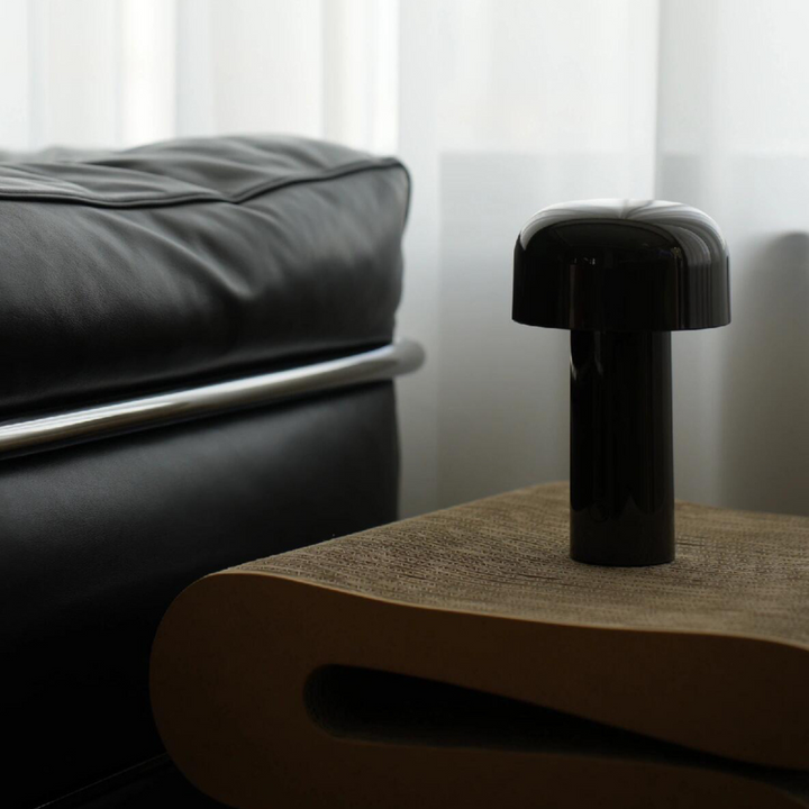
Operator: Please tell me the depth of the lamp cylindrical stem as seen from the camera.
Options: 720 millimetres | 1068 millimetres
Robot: 1068 millimetres
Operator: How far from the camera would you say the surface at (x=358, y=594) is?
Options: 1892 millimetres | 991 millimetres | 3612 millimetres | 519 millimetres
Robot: 991 millimetres
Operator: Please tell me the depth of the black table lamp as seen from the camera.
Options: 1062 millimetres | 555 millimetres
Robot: 1062 millimetres
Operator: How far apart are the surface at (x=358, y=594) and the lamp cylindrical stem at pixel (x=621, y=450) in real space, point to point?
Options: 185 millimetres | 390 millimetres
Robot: 185 millimetres
